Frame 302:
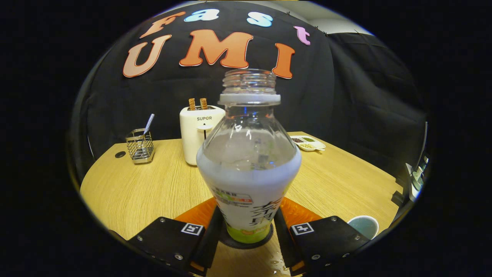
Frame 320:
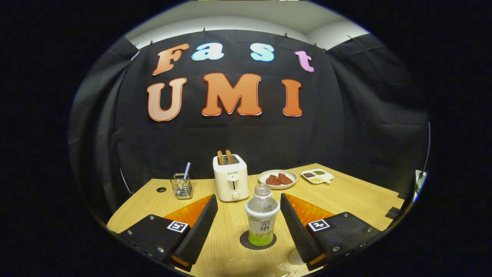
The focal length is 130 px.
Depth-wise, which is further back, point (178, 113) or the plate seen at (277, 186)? point (178, 113)
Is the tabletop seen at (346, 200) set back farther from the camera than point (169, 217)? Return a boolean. true
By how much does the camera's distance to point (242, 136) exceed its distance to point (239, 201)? ~29.4cm
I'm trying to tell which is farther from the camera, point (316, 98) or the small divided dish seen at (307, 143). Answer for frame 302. point (316, 98)
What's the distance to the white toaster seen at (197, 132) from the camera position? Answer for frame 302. ~24.9cm
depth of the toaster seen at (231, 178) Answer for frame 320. ~36.3cm
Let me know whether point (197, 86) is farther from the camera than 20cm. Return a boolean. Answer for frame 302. true
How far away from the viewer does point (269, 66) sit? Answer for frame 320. ~67.1cm
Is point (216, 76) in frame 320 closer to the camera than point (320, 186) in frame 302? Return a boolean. false
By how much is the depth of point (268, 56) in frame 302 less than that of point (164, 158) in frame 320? 7.8cm
